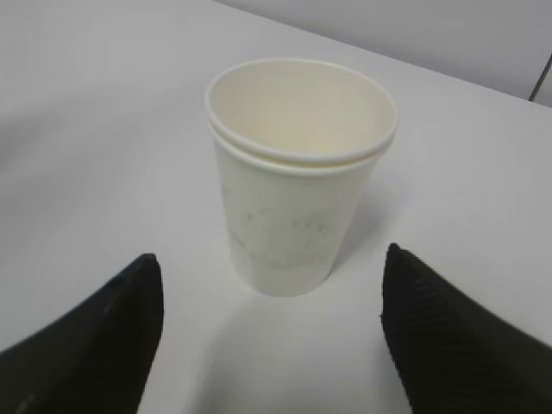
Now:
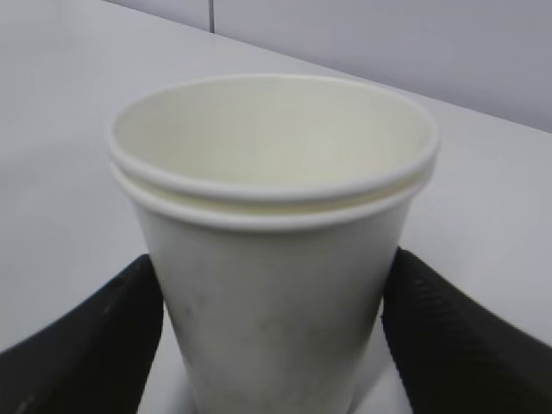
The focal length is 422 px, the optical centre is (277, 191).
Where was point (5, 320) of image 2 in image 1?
[101, 216]
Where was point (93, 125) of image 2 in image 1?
[109, 79]
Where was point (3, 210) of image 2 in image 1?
[64, 147]
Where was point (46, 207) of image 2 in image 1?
[97, 144]
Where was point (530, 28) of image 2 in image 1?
[455, 0]
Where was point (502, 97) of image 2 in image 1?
[434, 55]
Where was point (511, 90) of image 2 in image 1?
[440, 48]
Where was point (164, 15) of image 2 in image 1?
out of view
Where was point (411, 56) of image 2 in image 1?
[365, 19]
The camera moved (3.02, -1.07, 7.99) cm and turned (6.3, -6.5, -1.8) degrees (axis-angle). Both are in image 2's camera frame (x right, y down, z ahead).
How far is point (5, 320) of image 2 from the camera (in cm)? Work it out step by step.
In image 1: (101, 216)
Lens distortion: small
With the camera's turn undone = (101, 216) rotated by (-6.3, 6.5, 1.8) degrees = (152, 256)
Parallax in x = 152 - 5 = 147 px
Pixels from centre = 152 - 277 = -125 px
Depth = (focal length * move right - pixels from centre * move ahead) / parallax = (422 * 3.02 - (-125) * 7.99) / 147 = (1274.44 - (-998.75)) / 147 = 2273.19 / 147 = 15.5 cm
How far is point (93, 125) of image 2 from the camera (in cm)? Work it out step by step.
In image 1: (109, 79)
Lens distortion: small
With the camera's turn undone = (109, 79) rotated by (-6.3, 6.5, 1.8) degrees = (168, 126)
Parallax in x = 168 - 93 = 75 px
Pixels from centre = 168 - 277 = -109 px
Depth = (focal length * move right - pixels from centre * move ahead) / parallax = (422 * 3.02 - (-109) * 7.99) / 75 = (1274.44 - (-870.91)) / 75 = 2145.35 / 75 = 28.6 cm
